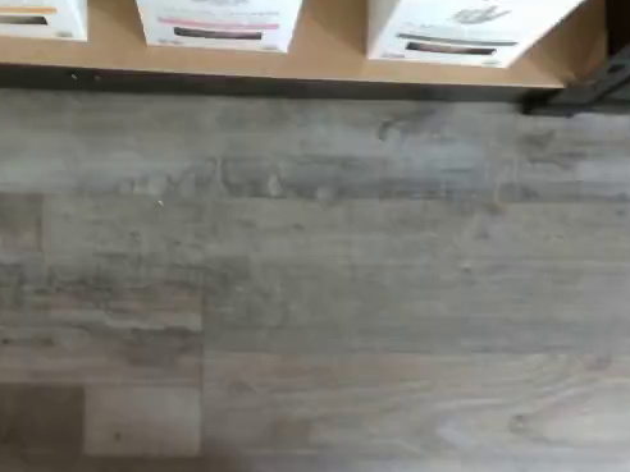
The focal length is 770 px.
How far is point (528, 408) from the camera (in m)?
0.73
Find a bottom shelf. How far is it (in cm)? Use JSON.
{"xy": [338, 36], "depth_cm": 66.6}
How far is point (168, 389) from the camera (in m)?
0.71
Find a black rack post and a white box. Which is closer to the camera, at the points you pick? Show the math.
Black rack post: pixel (594, 87), depth ≈ 66.7 cm
White box: pixel (482, 8), depth ≈ 53.9 cm
Compare the depths: 53.9 < 66.7
Closer to the camera: white box
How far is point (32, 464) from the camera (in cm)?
70.4
